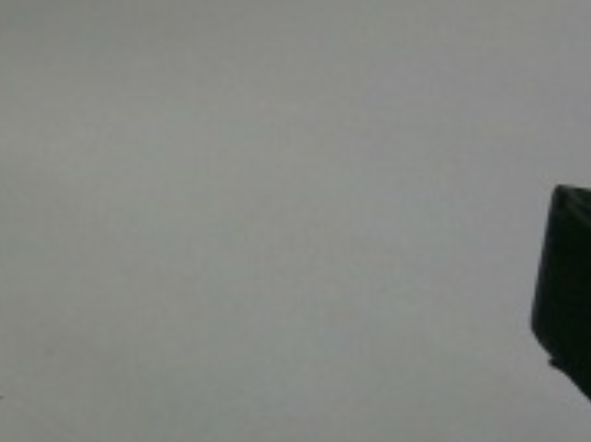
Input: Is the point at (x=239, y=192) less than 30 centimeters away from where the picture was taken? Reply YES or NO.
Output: YES.
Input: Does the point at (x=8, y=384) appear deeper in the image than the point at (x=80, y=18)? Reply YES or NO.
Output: NO.
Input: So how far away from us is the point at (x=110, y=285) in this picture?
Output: About 20.2 centimeters.
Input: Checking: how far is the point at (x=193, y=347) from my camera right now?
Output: About 18.8 centimeters.
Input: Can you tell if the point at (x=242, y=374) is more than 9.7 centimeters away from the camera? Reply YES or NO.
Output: YES.
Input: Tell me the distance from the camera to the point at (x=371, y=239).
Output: About 21.6 centimeters.
